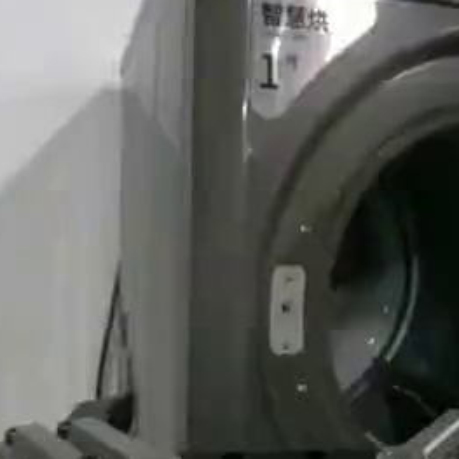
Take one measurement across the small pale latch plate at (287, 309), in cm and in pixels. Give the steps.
True size ≈ 8.6 cm
Edges: (286, 355), (288, 266)
Size in the image = sqrt((288 - 286)^2 + (355 - 266)^2) = 89 px
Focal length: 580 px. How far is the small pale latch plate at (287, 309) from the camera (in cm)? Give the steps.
Depth = focal length * true size / size in the image = 580 * 8.6 / 89 = 56.0 cm
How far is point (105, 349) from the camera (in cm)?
118.2
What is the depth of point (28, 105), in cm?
113.8
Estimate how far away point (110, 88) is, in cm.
119.6
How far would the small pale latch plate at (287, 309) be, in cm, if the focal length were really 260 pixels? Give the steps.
Depth = focal length * true size / size in the image = 260 * 8.6 / 89 = 25.1 cm
